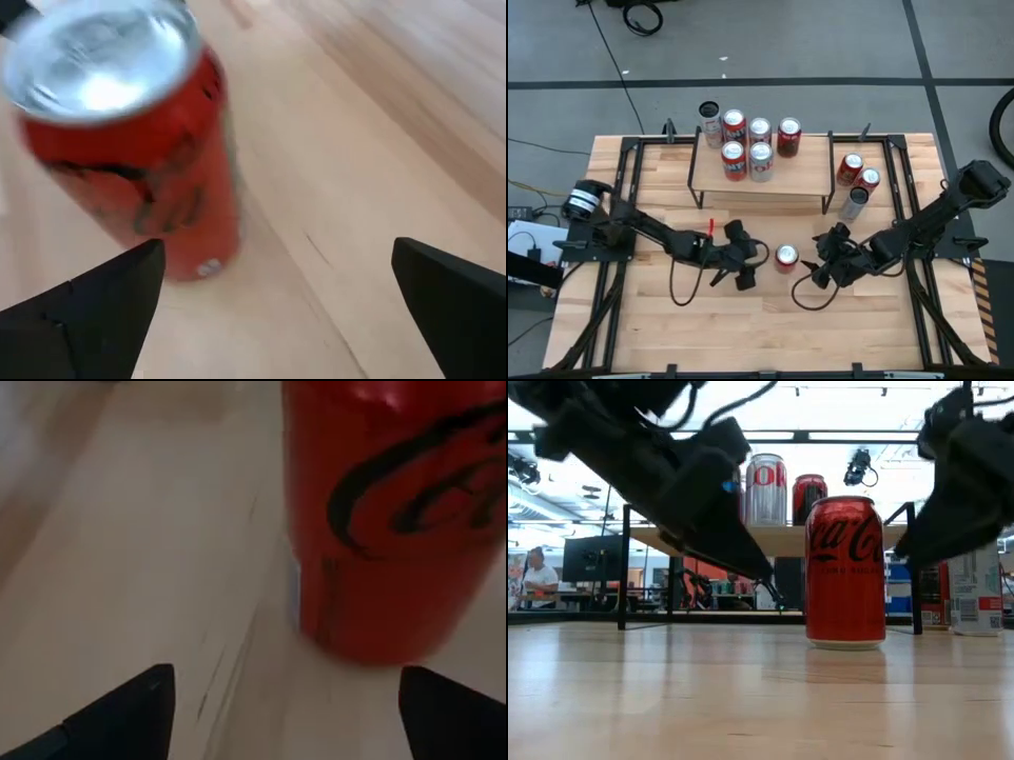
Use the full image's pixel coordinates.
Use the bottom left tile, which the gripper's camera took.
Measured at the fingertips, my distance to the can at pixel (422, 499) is 2 inches.
